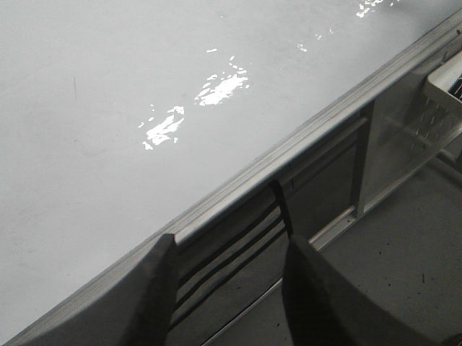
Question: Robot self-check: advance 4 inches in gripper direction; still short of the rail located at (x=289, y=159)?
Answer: yes

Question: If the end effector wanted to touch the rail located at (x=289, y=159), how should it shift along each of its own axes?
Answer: right: 2.1 inches, down: 1.4 inches, forward: 7.4 inches

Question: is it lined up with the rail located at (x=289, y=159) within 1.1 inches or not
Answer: no

